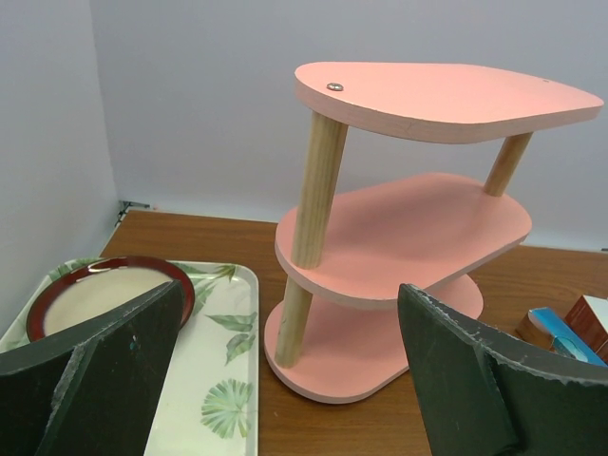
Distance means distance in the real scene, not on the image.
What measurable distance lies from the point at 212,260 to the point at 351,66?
405 mm

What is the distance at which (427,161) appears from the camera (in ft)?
2.467

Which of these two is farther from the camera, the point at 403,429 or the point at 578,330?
the point at 578,330

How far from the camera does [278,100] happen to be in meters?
0.663

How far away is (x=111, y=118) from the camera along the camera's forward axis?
666 millimetres

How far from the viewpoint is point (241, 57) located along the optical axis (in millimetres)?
622

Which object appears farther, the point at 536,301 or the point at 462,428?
the point at 536,301

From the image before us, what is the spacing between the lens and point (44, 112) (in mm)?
488

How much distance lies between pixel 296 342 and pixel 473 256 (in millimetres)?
225

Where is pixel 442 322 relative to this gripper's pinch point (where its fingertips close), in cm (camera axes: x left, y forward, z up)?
(-4.4, -4.7, -0.1)

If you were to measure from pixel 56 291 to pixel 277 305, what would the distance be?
30.7 centimetres

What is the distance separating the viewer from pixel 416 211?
486 mm

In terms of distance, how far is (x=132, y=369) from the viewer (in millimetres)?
104

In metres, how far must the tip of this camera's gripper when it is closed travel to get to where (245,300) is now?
0.436

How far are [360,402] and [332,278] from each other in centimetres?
20.4

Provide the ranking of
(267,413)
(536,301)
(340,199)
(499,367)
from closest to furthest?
(499,367) < (267,413) < (340,199) < (536,301)

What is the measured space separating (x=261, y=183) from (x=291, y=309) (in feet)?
1.324

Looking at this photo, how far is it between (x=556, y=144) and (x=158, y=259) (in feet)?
2.561

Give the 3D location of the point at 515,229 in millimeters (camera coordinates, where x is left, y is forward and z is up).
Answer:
(-271, 485, 2)

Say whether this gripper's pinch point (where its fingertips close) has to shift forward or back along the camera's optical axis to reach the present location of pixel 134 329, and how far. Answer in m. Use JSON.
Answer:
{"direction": "back", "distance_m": 0.043}

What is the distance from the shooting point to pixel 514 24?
0.610m

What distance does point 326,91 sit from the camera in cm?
26.9

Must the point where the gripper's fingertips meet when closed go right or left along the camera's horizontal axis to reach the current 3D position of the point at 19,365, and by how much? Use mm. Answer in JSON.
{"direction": "left", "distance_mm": 46}

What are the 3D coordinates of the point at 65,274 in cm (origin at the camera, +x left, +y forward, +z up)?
(36.3, 54.3, -6.4)

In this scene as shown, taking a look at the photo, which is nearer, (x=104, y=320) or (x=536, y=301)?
(x=104, y=320)

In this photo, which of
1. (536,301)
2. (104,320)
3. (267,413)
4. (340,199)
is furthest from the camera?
(536,301)

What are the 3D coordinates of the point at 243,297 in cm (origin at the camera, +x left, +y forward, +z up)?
(10.2, 57.2, -10.3)
